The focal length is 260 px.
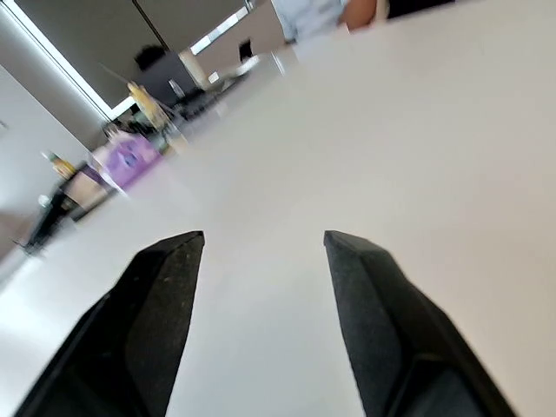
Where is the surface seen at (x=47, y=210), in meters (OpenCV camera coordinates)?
(-0.650, -0.037, 0.770)

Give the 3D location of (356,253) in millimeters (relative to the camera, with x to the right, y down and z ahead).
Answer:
(24, 8, 73)

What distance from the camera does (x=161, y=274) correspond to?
0.069 m

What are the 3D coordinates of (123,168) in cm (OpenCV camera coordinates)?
(-31.6, -11.9, 57.1)

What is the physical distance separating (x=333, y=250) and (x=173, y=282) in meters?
0.053

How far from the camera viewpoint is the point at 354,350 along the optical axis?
0.074 meters

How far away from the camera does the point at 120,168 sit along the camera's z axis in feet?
1.876

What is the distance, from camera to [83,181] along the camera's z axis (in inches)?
33.53

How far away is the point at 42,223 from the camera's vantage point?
2.563 ft

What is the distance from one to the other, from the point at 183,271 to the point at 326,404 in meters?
0.067

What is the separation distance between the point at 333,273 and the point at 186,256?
0.169 ft

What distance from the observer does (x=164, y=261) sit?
0.234 ft

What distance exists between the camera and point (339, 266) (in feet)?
0.288

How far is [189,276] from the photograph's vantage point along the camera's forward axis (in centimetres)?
8.9

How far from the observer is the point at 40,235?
2.568 ft

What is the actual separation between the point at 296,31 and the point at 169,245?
1171 mm
